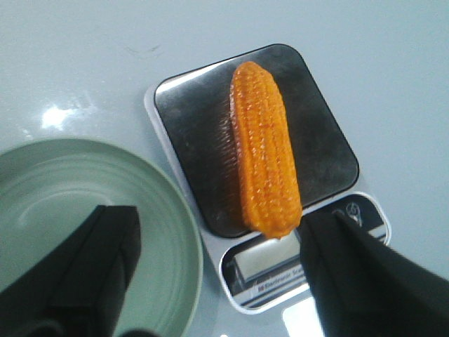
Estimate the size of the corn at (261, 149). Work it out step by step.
Physical size ≈ 13.2 cm
Edges: (247, 62), (276, 237)
Apparent size = √((276 - 247)² + (237 - 62)²) = 177 px
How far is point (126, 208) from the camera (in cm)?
10.7
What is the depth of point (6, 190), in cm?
26.7
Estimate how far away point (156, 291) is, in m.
0.263
